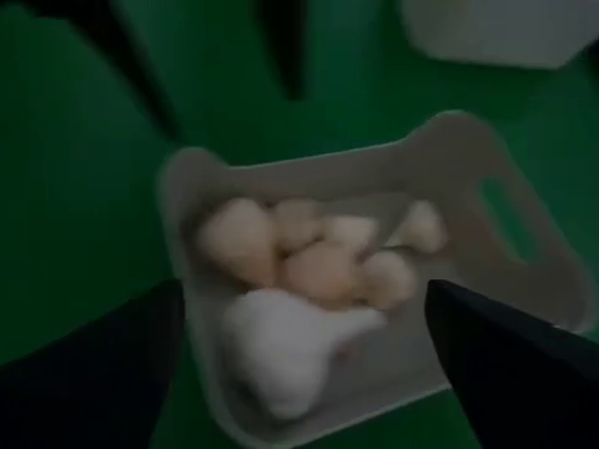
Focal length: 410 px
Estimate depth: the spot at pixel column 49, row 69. roughly 11.3 inches
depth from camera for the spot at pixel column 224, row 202 roughly 9.9 inches
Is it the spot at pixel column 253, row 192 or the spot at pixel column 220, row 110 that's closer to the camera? the spot at pixel column 253, row 192
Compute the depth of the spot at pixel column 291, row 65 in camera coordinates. roughly 7.0 inches
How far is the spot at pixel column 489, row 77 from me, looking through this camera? roughly 16.3 inches
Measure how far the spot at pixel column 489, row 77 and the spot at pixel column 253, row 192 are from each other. roughly 11.7 inches
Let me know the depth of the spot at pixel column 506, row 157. roughly 9.8 inches
